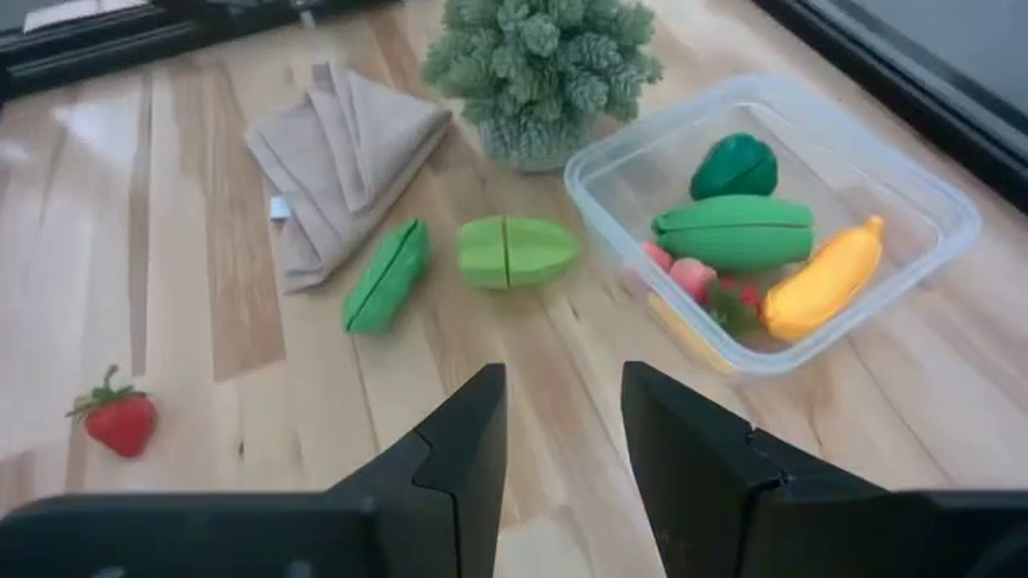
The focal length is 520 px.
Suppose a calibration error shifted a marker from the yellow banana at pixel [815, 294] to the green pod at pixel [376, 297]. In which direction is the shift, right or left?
left
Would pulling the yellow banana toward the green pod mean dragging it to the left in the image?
yes
